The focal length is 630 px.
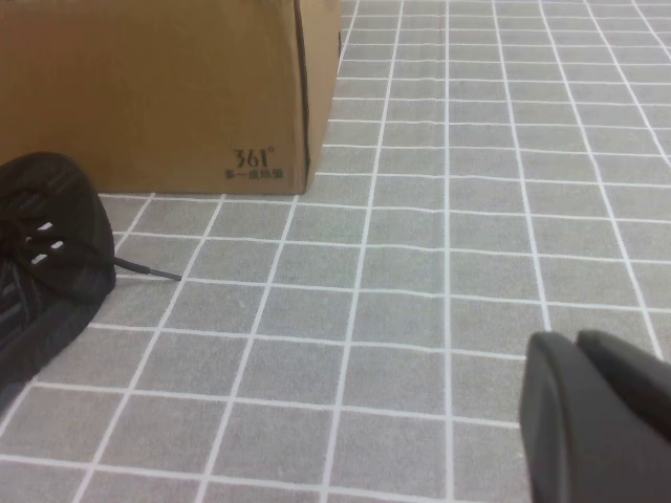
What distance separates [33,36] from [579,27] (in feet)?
1.685

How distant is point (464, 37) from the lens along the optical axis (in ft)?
2.042

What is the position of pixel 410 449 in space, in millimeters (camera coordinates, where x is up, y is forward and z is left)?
(-78, 259, -34)

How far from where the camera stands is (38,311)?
11.76 inches

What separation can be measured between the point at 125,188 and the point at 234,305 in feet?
0.432

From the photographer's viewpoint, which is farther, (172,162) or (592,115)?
(592,115)

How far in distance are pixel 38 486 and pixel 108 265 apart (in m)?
0.122

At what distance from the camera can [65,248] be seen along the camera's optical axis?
0.318 metres

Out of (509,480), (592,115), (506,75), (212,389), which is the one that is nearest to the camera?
(509,480)

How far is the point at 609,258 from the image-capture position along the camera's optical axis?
1.151 feet

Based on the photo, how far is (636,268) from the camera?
343mm

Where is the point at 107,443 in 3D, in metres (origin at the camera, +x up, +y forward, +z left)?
(-0.077, 0.265, 0.091)

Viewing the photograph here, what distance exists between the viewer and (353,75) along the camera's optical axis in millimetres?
558

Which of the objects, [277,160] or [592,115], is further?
[592,115]

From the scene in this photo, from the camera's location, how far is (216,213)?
15.51 inches

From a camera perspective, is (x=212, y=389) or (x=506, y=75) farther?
(x=506, y=75)

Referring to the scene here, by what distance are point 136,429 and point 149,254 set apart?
0.122 metres

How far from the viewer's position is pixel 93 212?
0.343 meters

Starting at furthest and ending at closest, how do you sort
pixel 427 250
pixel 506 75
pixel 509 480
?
pixel 506 75 → pixel 427 250 → pixel 509 480

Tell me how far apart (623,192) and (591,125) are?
92 millimetres

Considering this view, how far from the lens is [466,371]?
29.0 centimetres

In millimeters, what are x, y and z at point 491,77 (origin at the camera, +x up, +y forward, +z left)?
(156, 545, -141)

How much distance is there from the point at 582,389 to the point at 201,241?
310mm
